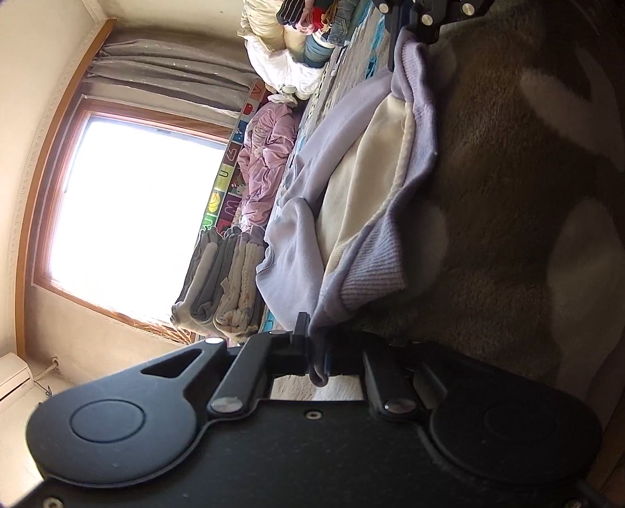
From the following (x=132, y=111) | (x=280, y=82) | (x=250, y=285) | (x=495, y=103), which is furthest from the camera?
(x=132, y=111)

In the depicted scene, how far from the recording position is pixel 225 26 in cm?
156.8

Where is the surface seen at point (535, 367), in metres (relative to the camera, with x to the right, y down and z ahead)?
(0.068, 0.035, 0.066)

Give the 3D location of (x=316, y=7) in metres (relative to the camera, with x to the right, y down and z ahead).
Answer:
(0.007, -0.529, 0.464)

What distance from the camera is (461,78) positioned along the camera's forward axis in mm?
104

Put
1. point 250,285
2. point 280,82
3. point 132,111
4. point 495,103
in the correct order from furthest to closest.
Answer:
point 132,111, point 280,82, point 250,285, point 495,103

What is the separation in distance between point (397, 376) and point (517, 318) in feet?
0.138

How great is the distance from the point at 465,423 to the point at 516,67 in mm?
121

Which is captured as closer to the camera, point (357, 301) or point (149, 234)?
point (357, 301)

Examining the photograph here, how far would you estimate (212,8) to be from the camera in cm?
136.9

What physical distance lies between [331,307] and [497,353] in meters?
0.059

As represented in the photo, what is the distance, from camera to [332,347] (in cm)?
9.4

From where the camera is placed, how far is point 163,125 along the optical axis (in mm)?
1778

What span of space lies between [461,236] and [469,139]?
3.9cm

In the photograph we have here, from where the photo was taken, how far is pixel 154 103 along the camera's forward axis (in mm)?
1690

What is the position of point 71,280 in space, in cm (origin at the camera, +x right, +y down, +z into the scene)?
(-189.6, 21.1, 171.7)

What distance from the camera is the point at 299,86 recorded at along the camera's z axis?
1.208 metres

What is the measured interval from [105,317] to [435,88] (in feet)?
7.648

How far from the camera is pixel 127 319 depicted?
1776mm

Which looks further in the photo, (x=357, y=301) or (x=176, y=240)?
(x=176, y=240)

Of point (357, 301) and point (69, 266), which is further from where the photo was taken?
point (69, 266)

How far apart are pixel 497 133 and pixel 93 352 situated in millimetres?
2550

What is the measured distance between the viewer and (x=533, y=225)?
7.3 cm
